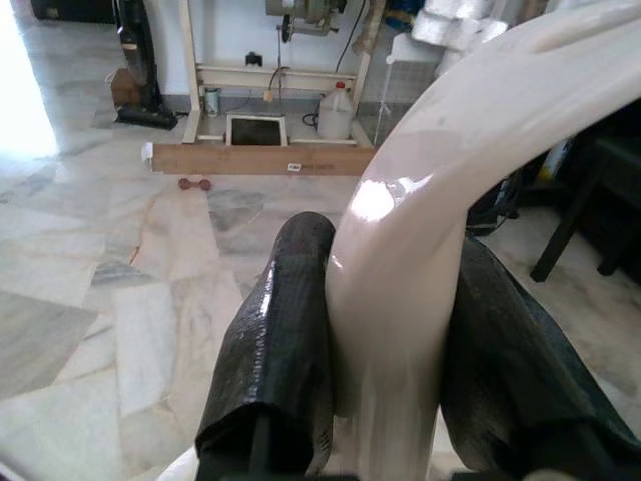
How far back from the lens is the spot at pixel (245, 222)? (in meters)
approx. 1.272 m
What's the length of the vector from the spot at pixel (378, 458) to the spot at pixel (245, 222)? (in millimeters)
approx. 1223 mm
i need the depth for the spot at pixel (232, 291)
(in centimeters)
approx. 104.2 cm
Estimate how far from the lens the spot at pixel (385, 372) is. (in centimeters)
approx. 6.6 cm
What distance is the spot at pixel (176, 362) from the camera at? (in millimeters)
approx. 869 mm
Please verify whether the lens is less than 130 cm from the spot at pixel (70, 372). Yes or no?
yes
